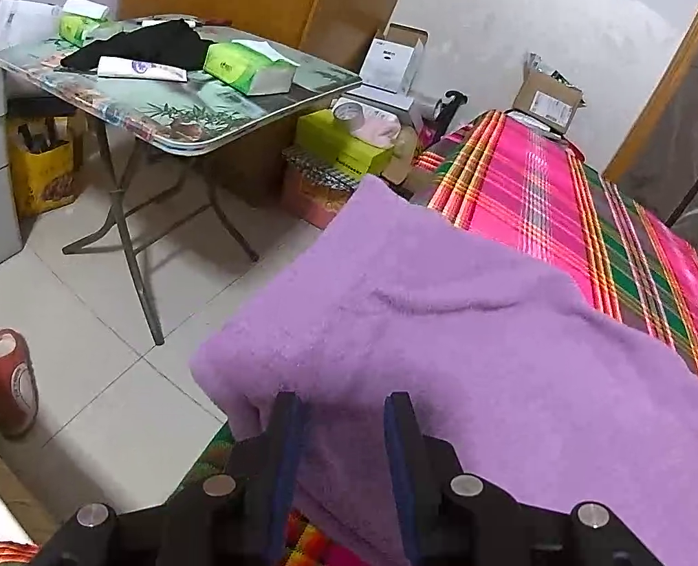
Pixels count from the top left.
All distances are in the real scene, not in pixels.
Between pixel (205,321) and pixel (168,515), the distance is 38.2 in.
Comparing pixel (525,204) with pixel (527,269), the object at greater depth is pixel (525,204).
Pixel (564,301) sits 7.9 in from the camera.
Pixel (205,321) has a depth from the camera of 38.7 in.
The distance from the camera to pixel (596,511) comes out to 2.5 in.
